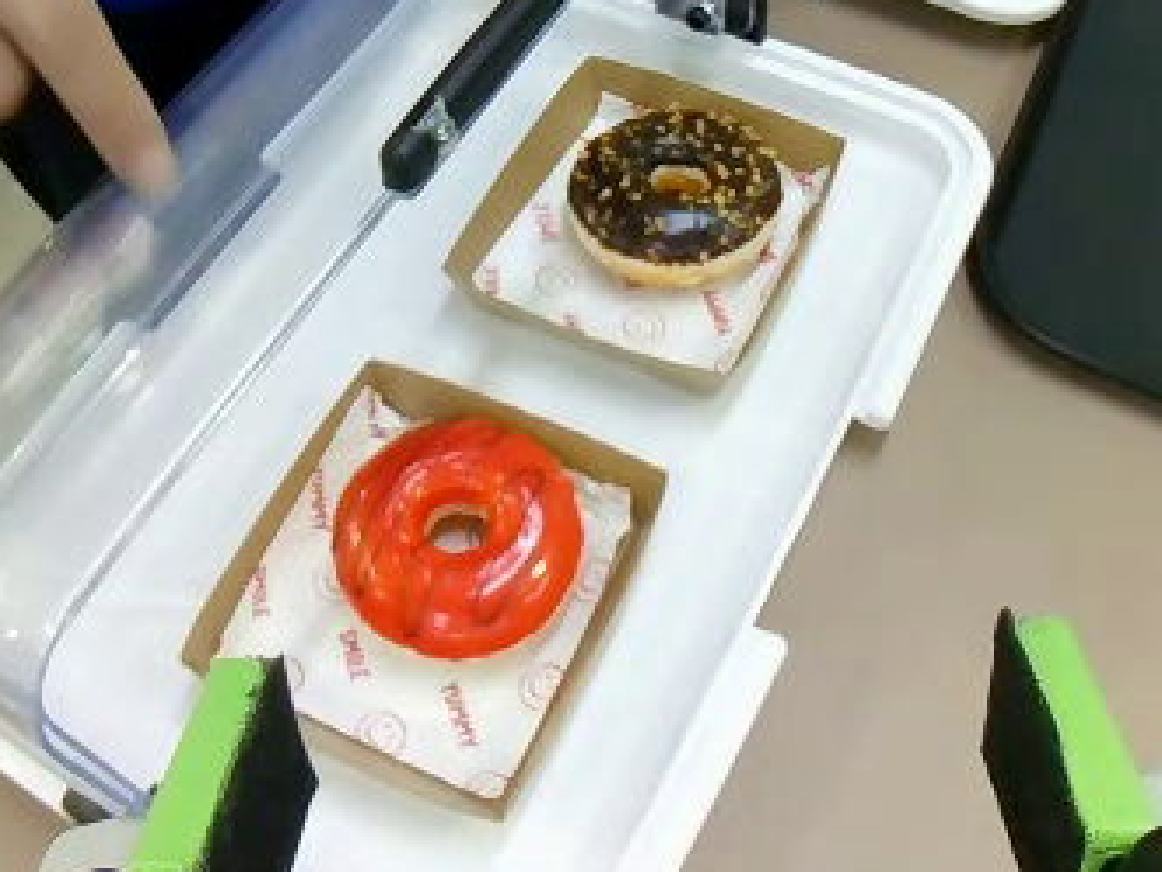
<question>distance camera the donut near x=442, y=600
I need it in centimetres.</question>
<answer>43.0 cm</answer>
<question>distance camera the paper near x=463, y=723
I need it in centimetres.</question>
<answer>43.9 cm</answer>
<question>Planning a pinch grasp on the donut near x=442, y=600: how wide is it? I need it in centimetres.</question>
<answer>9.0 cm</answer>
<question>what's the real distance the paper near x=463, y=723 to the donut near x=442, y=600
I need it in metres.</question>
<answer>0.050 m</answer>
